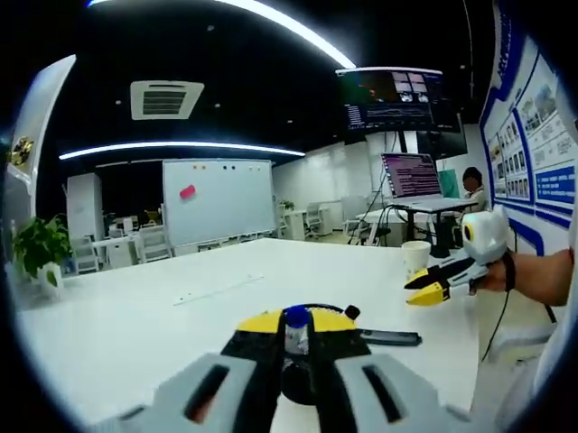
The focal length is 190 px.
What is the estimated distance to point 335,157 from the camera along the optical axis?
525.2 cm

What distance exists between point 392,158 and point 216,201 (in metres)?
1.148

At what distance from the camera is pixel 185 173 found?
1116 mm

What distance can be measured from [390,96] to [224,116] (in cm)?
319.7

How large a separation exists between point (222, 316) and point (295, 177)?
19.279 ft

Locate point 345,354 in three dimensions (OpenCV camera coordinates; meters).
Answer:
(0.021, 0.057, 0.064)

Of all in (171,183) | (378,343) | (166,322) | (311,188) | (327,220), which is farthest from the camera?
(311,188)

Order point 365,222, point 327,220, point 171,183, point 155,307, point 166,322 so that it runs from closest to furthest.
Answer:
1. point 166,322
2. point 155,307
3. point 171,183
4. point 365,222
5. point 327,220

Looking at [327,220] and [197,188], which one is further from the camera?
[327,220]

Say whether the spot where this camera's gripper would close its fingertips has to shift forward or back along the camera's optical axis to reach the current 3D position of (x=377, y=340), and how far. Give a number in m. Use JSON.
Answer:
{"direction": "forward", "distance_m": 0.093}

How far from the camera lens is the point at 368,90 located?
2.260ft

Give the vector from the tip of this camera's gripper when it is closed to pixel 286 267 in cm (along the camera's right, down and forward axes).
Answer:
(-3.2, 11.6, 52.4)

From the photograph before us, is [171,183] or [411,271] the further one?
[171,183]

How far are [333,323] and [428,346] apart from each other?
0.224m

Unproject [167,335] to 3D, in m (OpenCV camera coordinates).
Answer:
(-0.249, 0.223, 0.251)

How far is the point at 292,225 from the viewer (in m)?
4.279

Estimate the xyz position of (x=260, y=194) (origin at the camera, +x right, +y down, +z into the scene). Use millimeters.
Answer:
(-292, -206, 1514)

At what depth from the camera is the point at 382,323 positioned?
26.6 cm

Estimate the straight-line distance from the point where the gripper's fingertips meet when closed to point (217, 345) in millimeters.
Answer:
238

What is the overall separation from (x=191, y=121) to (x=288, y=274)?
137.14 inches

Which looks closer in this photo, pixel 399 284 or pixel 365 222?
pixel 399 284

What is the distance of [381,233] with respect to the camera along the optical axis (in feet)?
7.008

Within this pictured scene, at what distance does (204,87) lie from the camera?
1778 mm

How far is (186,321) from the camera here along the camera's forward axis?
0.311 meters

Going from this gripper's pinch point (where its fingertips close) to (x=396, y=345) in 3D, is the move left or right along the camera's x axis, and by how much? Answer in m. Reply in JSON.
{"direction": "right", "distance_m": 0.149}

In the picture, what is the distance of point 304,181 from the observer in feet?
19.124

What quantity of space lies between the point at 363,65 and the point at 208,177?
2.498 m
